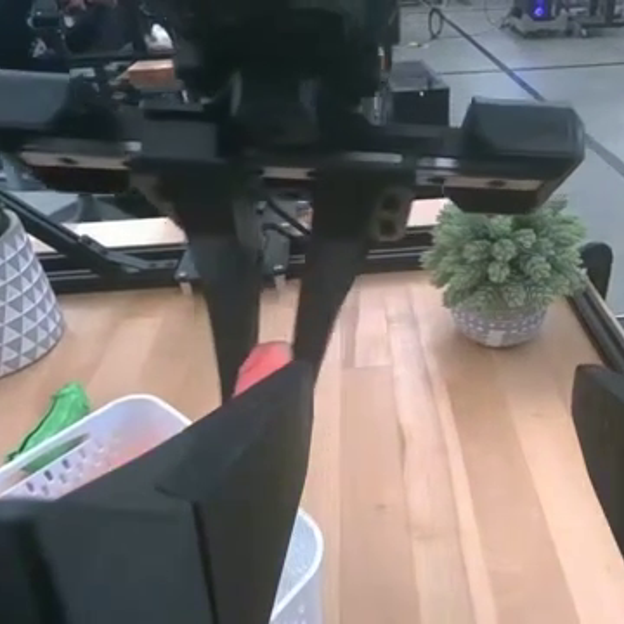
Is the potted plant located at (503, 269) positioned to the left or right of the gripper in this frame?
The potted plant located at (503, 269)? right.
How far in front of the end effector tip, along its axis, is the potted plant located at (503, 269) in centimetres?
Around 35.4 cm forward.
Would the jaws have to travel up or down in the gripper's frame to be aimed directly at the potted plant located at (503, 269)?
It's down.
